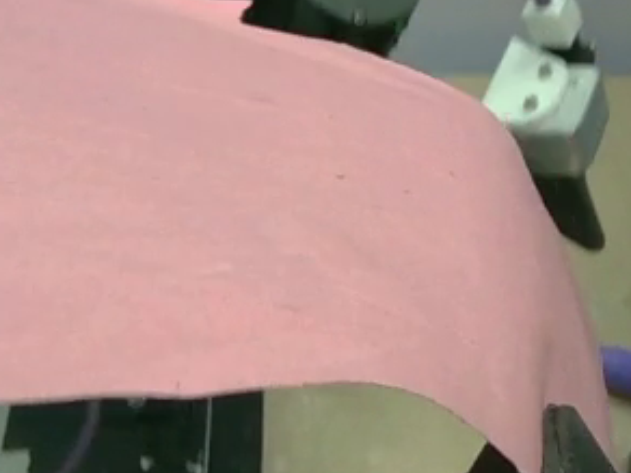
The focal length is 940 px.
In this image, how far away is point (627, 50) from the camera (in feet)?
3.044

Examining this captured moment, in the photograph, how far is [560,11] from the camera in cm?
36.6

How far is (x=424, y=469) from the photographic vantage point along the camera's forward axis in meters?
0.671

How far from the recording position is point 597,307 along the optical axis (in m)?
0.747

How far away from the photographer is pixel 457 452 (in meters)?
0.678

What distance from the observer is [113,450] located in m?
0.691

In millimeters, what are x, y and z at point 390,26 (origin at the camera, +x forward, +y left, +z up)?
(371, -30, 82)

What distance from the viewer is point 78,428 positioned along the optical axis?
70.0 centimetres

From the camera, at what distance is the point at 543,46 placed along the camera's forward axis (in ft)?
1.237

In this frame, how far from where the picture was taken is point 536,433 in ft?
0.391
